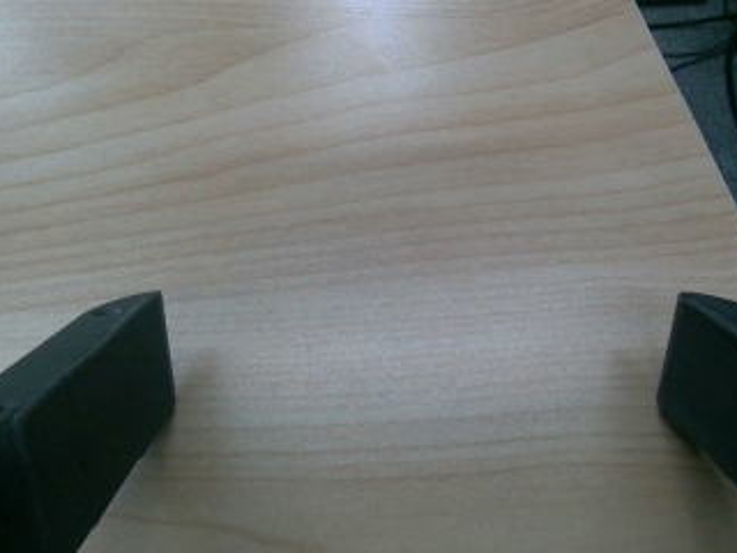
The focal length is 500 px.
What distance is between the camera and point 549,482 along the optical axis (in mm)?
91

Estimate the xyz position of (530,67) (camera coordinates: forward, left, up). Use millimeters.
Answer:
(137, -45, 58)

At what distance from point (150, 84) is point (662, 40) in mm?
1340

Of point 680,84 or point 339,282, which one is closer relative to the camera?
point 339,282

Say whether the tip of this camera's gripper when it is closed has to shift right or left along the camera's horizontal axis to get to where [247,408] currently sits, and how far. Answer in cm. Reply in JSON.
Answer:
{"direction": "left", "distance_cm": 3.3}

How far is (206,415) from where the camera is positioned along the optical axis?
0.314 ft

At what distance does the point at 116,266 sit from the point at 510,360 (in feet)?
0.28

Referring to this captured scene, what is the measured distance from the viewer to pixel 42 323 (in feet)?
0.34

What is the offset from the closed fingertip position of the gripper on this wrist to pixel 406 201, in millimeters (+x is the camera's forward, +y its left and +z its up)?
(5, 1, 24)

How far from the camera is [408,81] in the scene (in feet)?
0.44

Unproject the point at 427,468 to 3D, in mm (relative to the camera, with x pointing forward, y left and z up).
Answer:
(92, -11, -35)

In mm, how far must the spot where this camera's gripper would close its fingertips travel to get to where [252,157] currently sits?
53

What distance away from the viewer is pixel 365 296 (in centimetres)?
10.7

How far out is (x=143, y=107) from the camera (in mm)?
131

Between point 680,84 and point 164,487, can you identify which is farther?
point 680,84

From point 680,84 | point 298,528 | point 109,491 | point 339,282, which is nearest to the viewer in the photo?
point 109,491

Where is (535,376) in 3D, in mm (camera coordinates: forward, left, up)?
(99, -33, -20)

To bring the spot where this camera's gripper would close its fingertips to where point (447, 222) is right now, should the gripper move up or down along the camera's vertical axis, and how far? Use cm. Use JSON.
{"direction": "up", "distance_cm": 1.9}

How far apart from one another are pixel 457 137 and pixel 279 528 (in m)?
0.10

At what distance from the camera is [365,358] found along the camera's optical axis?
0.10 meters

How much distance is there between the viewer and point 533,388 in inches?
3.86

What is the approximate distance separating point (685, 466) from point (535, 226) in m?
0.06

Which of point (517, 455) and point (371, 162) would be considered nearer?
point (517, 455)

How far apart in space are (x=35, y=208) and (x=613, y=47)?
0.16m

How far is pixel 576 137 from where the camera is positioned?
126mm

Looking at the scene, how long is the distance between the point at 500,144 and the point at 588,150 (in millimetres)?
22

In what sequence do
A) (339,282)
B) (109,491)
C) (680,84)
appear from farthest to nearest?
(680,84) → (339,282) → (109,491)
